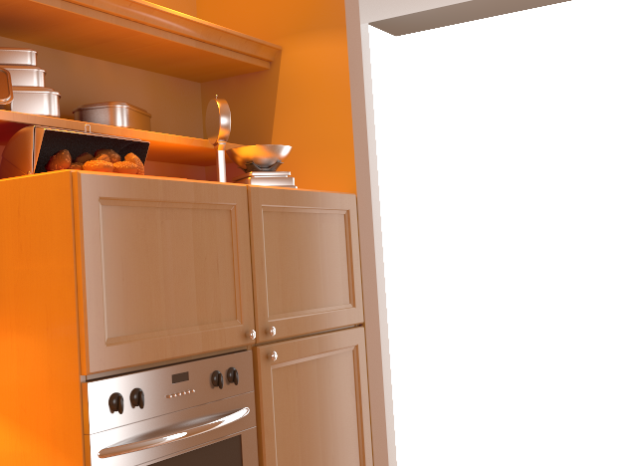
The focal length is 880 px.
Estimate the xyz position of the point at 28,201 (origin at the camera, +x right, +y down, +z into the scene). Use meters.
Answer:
(-0.59, -0.07, 1.85)

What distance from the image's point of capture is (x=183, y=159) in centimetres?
289

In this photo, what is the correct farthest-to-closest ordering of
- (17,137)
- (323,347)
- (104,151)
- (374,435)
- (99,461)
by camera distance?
(374,435) → (323,347) → (104,151) → (17,137) → (99,461)

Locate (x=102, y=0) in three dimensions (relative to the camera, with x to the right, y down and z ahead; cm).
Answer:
(-54, -60, 227)

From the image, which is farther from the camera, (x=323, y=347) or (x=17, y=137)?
(x=323, y=347)

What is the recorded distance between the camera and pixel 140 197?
76.3 inches

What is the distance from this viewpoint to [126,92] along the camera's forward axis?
280cm

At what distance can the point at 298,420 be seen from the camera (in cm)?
244

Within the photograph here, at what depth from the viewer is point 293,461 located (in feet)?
7.88

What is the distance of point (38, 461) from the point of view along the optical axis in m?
1.84

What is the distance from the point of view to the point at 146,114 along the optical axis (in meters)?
2.57

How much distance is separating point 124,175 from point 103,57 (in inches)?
35.9

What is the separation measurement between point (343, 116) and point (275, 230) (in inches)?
23.5

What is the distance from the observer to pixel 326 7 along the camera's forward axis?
2866 millimetres

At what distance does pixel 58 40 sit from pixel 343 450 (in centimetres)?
145

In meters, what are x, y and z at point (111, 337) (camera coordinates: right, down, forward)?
(-0.41, 0.22, 1.85)

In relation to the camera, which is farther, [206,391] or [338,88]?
[338,88]

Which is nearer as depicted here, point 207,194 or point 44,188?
point 44,188

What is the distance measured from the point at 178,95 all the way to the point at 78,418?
1.51 m

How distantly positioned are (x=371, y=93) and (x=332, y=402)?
2.08m

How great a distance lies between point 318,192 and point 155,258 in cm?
75

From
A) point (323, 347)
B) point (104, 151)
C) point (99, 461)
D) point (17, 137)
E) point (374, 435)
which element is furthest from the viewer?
point (374, 435)

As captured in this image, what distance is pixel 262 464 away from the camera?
2.28 m
